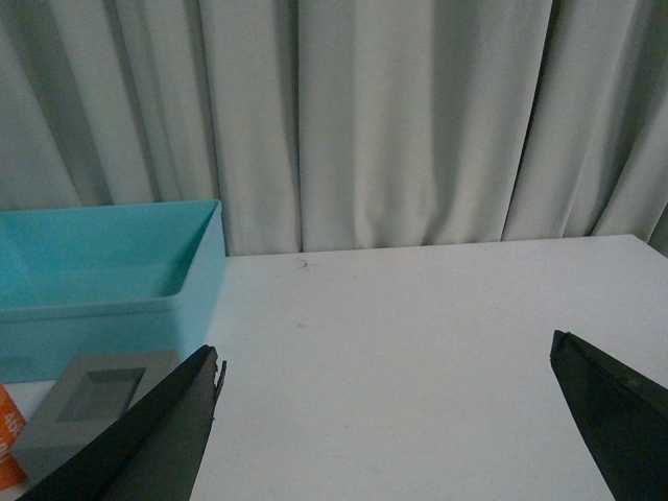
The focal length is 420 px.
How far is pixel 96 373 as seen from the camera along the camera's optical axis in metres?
0.347

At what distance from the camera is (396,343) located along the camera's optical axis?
0.481 meters

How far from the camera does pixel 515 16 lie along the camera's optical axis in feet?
1.575

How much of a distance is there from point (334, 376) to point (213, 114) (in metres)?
0.354

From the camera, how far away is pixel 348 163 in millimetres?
579

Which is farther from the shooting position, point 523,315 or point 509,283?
point 509,283

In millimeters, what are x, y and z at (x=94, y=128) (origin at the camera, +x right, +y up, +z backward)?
(-303, 160, -520)

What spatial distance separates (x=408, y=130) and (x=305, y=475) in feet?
1.436

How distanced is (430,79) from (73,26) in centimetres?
42.3

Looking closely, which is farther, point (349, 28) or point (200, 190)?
point (200, 190)

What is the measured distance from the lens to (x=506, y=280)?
1.918 feet

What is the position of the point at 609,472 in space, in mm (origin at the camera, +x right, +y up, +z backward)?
(56, -44, -84)

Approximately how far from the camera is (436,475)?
345 mm

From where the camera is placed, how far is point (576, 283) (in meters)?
0.574

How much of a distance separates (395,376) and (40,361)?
1.216ft

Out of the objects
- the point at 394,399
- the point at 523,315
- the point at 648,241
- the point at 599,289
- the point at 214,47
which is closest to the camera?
the point at 394,399

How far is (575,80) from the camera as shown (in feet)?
1.717
